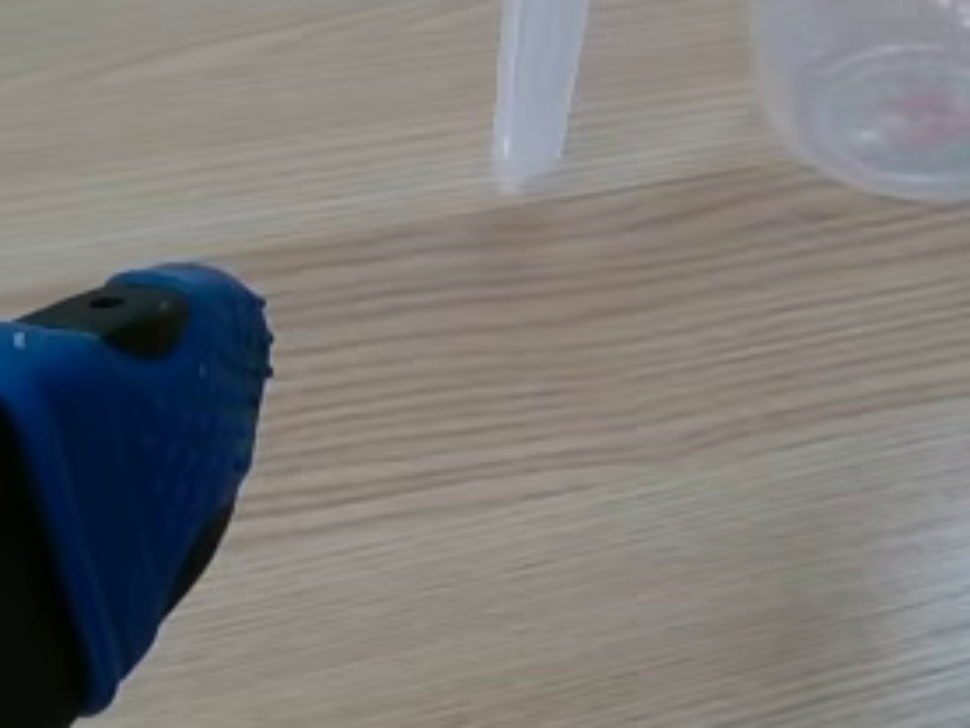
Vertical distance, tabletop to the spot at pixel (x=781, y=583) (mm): 0
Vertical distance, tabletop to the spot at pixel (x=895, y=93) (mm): 32
